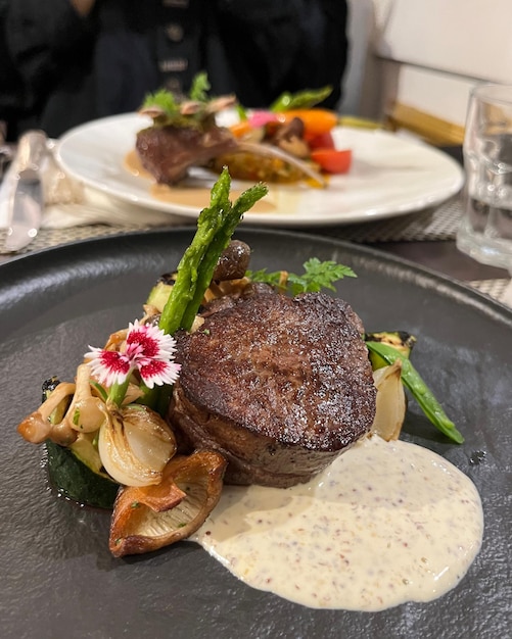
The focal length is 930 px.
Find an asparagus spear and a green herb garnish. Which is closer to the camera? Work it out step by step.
Asparagus spear: at (200, 266), depth: about 35.3 cm
Green herb garnish: at (306, 280), depth: about 40.7 cm
Depths: 35.3 < 40.7
Closer: asparagus spear
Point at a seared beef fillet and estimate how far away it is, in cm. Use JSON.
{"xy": [275, 387], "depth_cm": 34.3}
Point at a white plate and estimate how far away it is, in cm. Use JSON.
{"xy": [287, 205], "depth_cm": 58.2}
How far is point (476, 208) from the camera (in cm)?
57.1
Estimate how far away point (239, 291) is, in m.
0.404
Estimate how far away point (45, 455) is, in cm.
35.4
